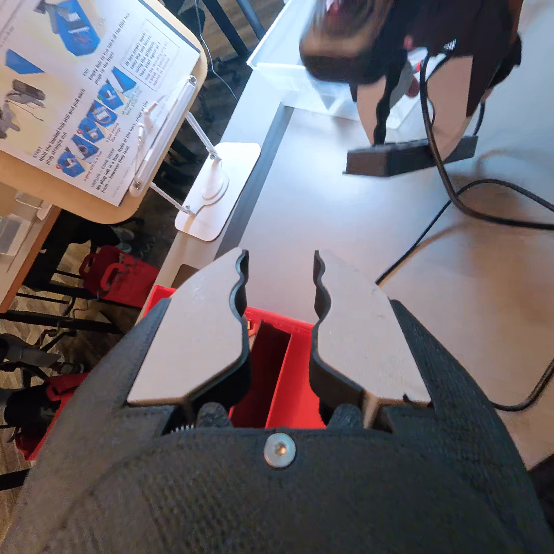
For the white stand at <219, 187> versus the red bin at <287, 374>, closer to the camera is the red bin.
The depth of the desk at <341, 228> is 37.5 centimetres.
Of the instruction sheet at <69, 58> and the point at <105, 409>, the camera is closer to the point at <105, 409>.
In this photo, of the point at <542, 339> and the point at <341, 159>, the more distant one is the point at <341, 159>.
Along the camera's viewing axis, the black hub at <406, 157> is 20.7 centimetres out.
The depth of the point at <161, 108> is 40.9 centimetres.
